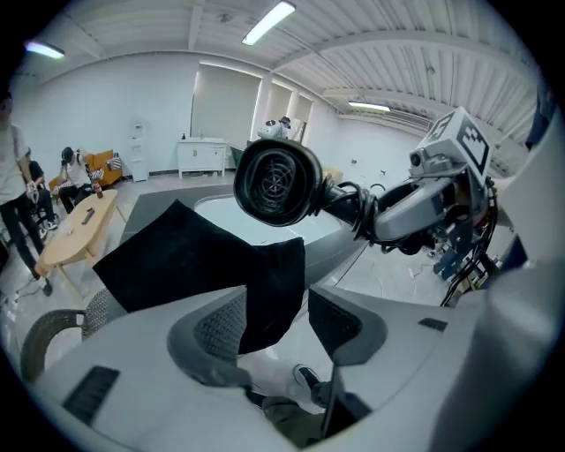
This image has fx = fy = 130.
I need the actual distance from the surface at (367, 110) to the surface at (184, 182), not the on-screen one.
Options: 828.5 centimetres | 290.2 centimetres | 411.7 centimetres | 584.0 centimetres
584.0 centimetres
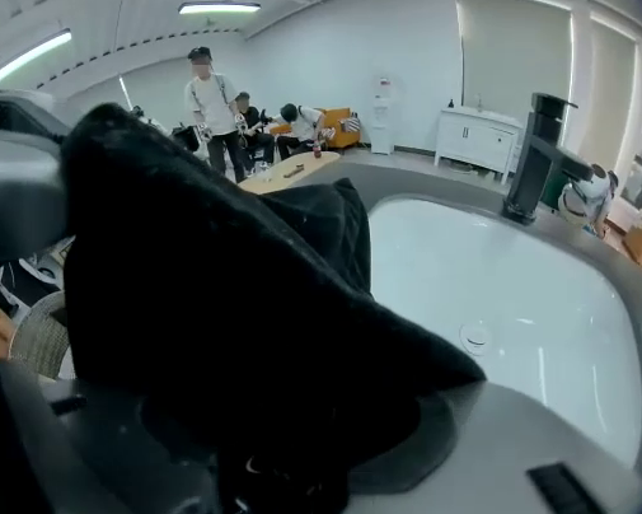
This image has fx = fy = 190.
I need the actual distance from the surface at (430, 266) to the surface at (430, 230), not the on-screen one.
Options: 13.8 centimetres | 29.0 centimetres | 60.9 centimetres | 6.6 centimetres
6.6 centimetres
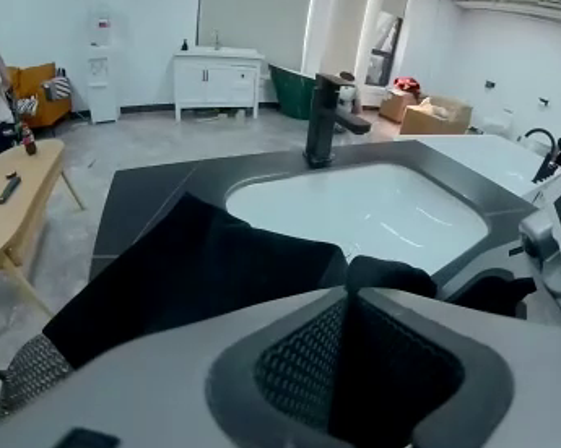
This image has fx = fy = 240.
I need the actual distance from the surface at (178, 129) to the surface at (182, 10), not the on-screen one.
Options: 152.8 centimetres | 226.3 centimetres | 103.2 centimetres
152.8 centimetres
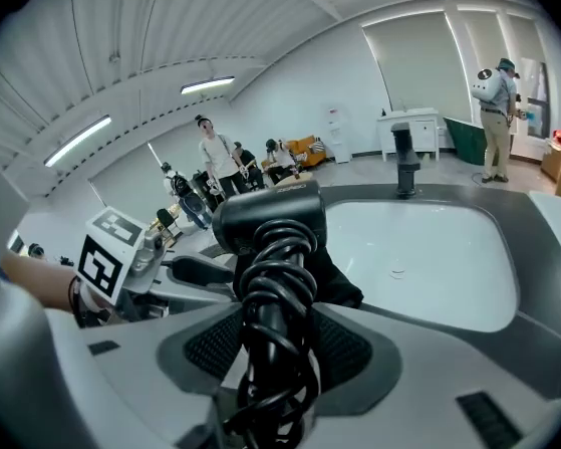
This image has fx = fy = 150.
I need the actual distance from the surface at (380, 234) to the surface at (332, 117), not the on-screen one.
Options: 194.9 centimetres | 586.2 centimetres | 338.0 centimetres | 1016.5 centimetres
338.0 centimetres
